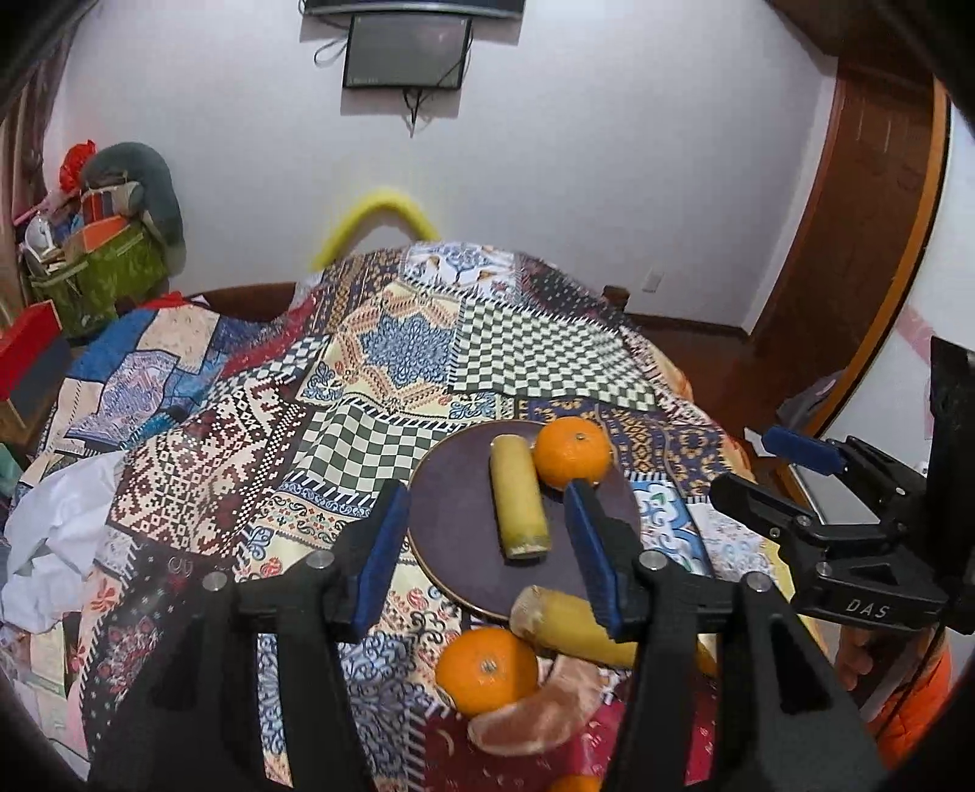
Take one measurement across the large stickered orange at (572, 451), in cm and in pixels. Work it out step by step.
Physical span ≈ 6.7 cm
Edge pixels: (533, 457), (610, 446)
Span in the image = √((610 - 533)² + (457 - 446)²) = 78 px
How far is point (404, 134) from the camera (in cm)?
105.5
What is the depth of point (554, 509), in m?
0.305
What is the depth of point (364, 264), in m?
0.628
